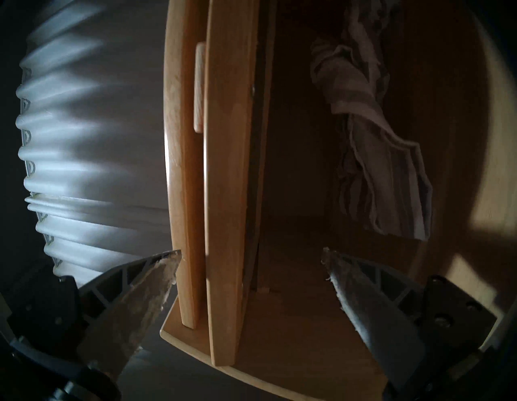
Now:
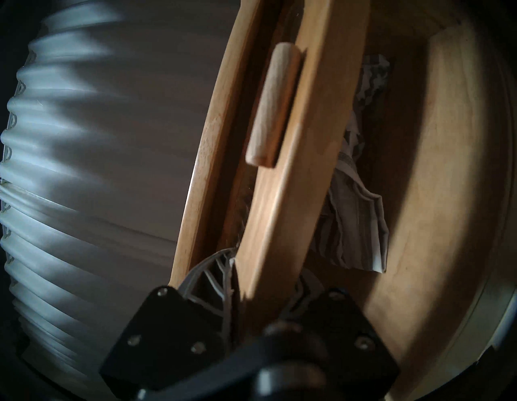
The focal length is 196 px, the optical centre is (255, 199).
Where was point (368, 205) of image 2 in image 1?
[403, 156]
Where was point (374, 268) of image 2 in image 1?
[416, 236]
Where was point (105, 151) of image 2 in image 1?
[122, 140]
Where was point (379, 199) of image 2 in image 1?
[416, 147]
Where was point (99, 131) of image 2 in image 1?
[111, 122]
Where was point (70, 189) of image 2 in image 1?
[99, 184]
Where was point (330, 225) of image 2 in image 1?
[359, 183]
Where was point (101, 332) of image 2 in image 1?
hidden
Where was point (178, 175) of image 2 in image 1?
hidden
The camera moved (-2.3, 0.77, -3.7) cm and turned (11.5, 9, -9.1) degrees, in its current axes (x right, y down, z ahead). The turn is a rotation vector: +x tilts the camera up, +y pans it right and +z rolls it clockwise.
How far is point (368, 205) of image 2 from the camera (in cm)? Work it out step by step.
Same point in image 1: (403, 156)
Lens distortion: too large to triangulate
Depth by eye ≈ 20.7 cm
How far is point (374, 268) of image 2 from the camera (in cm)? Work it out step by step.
Same point in image 1: (416, 236)
Lens distortion: too large to triangulate
Depth by eye ≈ 19.4 cm
